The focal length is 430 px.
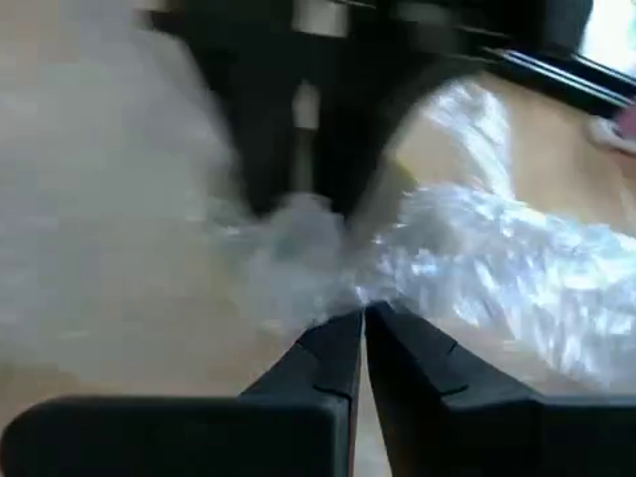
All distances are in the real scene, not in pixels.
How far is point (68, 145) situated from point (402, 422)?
199 millimetres

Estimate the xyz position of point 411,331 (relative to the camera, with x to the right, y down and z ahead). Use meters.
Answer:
(0.017, 0.017, 0.079)

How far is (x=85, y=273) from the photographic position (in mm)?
178

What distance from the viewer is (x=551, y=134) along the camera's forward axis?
325mm

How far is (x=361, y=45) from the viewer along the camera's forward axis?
110 millimetres

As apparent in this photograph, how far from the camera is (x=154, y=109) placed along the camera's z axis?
0.740 feet

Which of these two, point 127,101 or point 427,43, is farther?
point 127,101

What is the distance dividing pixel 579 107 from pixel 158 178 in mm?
342

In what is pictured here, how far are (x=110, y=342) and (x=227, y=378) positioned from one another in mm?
47

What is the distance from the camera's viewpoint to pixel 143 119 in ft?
0.72

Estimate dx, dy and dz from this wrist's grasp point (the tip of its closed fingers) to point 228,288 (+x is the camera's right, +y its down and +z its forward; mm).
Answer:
(-53, 3, 80)

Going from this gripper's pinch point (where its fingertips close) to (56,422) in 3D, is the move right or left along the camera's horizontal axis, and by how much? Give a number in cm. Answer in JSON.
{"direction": "left", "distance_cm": 3.6}

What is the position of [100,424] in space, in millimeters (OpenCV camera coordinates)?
(-18, 15, 36)

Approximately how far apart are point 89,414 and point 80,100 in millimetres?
222

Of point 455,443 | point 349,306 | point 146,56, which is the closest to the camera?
point 455,443

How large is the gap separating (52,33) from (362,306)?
0.24 meters

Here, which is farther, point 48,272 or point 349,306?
point 48,272

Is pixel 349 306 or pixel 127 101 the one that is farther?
pixel 127 101

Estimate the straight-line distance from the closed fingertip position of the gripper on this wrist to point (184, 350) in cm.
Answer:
9.8

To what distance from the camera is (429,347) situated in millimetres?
72

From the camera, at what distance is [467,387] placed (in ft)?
0.20

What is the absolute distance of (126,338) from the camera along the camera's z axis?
17.1 cm

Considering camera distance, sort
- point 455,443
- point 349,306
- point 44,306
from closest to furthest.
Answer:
point 455,443, point 349,306, point 44,306

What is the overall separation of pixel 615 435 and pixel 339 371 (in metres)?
0.04

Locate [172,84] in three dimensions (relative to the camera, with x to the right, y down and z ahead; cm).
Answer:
(-7.9, -8.4, 23.7)

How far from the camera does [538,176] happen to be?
0.30 metres

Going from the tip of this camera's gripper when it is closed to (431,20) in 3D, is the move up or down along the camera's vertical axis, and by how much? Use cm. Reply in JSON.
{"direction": "up", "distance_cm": 7.2}
